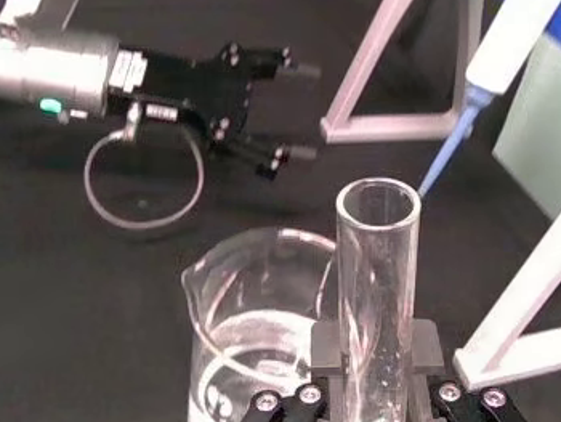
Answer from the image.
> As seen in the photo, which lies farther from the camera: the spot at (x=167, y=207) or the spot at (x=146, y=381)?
Farther: the spot at (x=167, y=207)
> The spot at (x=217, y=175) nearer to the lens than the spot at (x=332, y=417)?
No
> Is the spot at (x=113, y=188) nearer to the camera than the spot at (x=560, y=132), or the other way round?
The spot at (x=113, y=188), by the look of it.
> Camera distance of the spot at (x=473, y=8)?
It's roughly 0.555 m from the lens.
